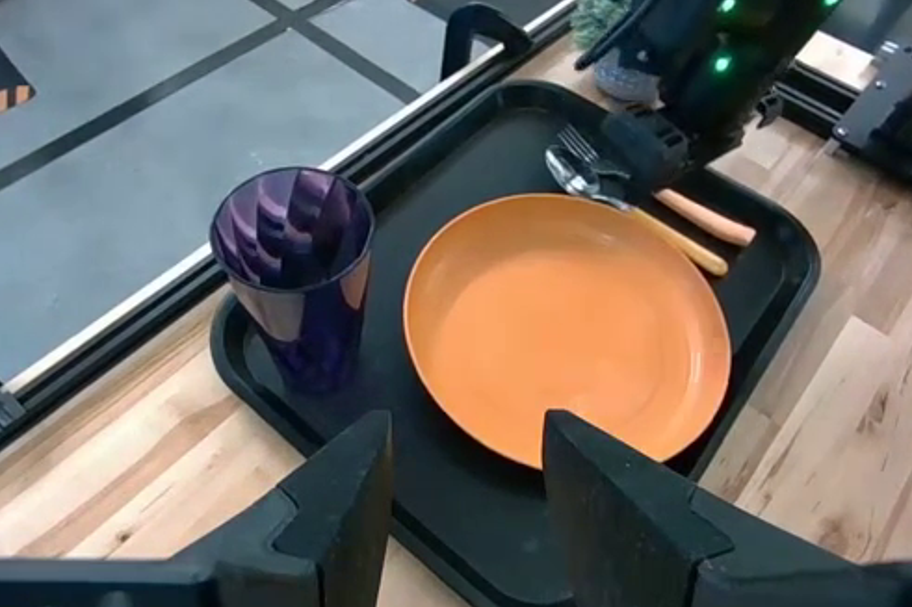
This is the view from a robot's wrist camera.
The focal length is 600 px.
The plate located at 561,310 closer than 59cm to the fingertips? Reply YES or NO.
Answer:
YES
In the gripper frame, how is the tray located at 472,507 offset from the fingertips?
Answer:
2.6cm right; 20.3cm down; 25.9cm forward
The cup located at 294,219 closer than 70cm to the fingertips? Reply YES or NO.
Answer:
YES
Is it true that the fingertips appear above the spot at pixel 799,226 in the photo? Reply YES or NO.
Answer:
NO
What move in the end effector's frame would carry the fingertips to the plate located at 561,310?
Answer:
10.7cm right; 9.8cm down; 38.6cm forward
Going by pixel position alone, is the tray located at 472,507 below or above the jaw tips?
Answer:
below
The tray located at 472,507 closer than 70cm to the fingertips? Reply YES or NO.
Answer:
YES
